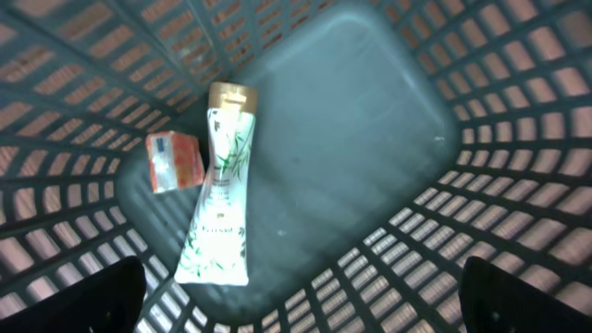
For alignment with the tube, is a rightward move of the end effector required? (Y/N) N
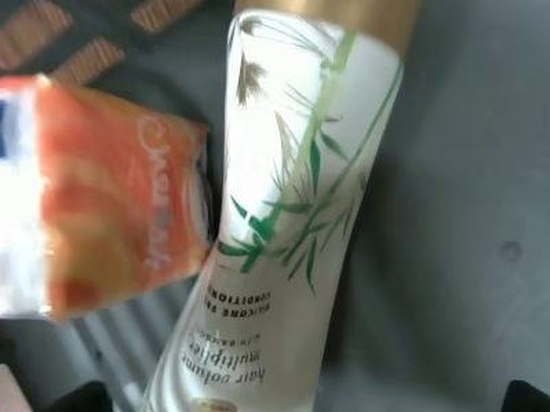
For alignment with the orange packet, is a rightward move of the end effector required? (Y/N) N
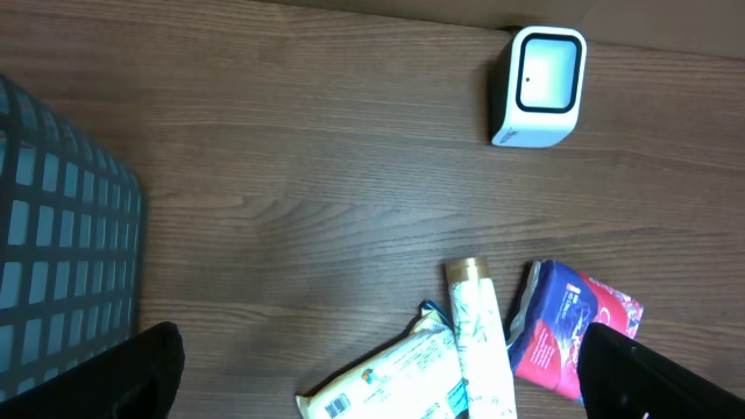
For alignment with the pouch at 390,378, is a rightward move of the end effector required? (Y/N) Y
